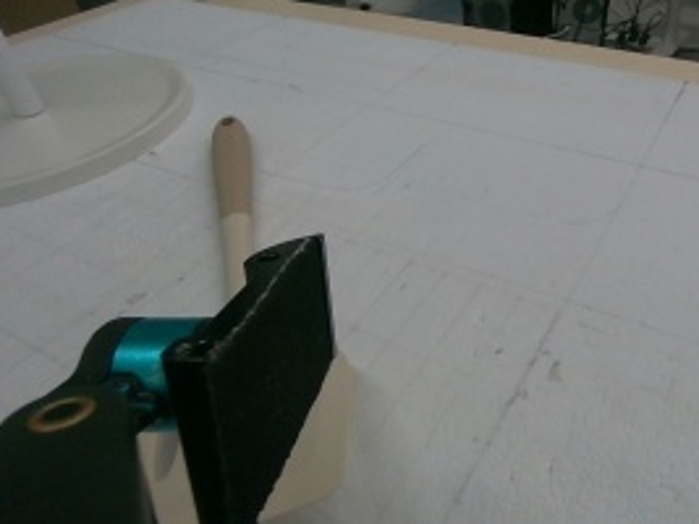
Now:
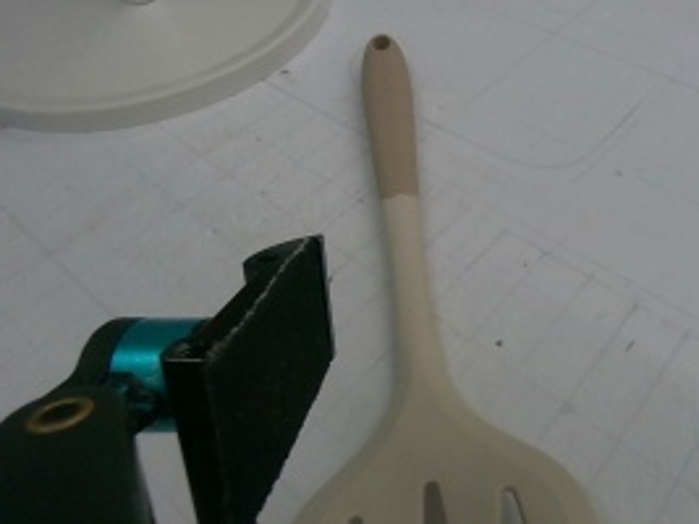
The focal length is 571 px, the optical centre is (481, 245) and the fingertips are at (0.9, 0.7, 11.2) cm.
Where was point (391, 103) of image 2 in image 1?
[231, 158]
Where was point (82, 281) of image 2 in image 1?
out of view
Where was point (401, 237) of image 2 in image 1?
[232, 243]
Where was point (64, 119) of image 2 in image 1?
out of view
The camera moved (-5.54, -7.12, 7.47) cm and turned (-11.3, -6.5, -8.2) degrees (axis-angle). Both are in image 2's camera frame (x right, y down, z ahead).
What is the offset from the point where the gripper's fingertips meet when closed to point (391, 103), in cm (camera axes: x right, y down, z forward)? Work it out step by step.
Match in image 1: (231, 158)
Lens distortion: small
Without the rotation = (231, 158) rotated by (11.3, 6.5, 8.2) degrees = (316, 13)
Parallax in y = 13 − 103 = -90 px
Pixels from centre = 13 − 245 = -232 px
Depth = (focal length × move down − pixels from centre × move ahead) ÷ parallax = (571 × (-7.12) − (-232) × 7.47) ÷ (-90) = (-4065.52 − (-1733.04)) ÷ (-90) = -2332.48 ÷ (-90) = 25.9 cm
Right of the camera = (x − centre x) × depth ÷ focal length = (391 − 481) × 25.9 ÷ 571 = -4.1 cm
Down from the camera = (y − centre y) × depth ÷ focal length = (103 − 245) × 25.9 ÷ 571 = -6.4 cm
From the fingertips = (right, down, depth) − fingertips = (-4.1, -6.4, 25.9) − (0.9, 0.7, 11.2) = (-5.0, -7.1, 14.7) cm
If I closed now, would that point be between the fingertips? no
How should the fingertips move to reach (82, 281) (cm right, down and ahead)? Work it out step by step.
Match in image 1: out of view, so can't triangulate
Depth by eye ≈ 21.5 cm
Right of the camera ≈ -15.2 cm
Down from the camera ≈ 1.4 cm
From the fingertips = (right, down, depth) − fingertips = (-15.2, 1.4, 21.5) − (0.9, 0.7, 11.2) = (-16.1, 0.7, 10.3) cm
If I closed now, would that point be between the fingertips? no
